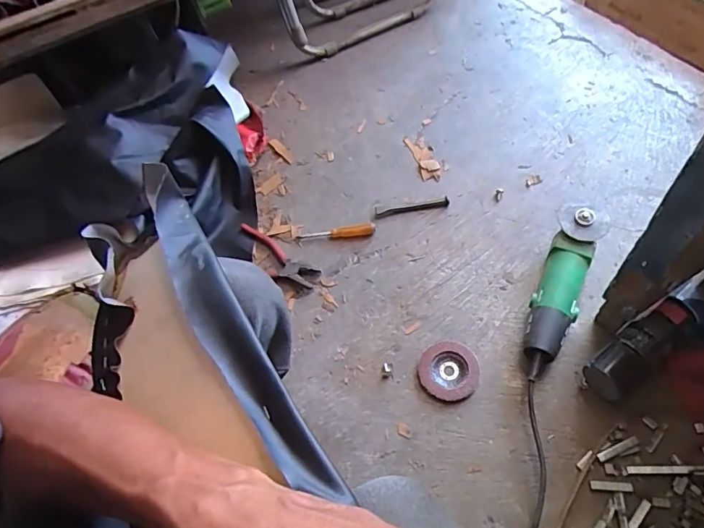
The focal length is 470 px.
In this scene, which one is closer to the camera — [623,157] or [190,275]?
[190,275]

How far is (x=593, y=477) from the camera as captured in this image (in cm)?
60.1

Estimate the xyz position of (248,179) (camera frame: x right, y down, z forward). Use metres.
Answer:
(-0.192, -0.159, 0.904)

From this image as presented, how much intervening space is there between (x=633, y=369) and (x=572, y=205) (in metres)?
0.267

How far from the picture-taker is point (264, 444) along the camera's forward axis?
1.062 ft

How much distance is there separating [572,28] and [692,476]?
998mm

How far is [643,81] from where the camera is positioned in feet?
3.177

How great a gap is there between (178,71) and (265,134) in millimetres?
189

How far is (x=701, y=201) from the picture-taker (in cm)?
45.6

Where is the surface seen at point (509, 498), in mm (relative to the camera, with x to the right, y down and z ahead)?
(208, 309, 608)

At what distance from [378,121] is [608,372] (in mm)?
659

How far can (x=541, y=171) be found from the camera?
2.900 ft

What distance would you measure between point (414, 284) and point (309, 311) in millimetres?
182

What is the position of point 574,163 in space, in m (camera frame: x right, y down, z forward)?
(0.430, -0.194, 0.883)

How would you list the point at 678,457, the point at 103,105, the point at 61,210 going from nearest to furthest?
the point at 678,457 → the point at 61,210 → the point at 103,105

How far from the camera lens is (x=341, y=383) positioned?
0.726m

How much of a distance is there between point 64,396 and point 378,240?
565 mm

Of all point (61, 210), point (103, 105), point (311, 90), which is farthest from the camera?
point (311, 90)

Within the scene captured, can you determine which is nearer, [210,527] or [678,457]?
[210,527]

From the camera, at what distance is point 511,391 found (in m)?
0.683

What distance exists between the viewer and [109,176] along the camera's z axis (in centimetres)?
85.2

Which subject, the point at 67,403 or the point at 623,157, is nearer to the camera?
the point at 67,403

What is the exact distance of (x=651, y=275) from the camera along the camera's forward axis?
22.18 inches
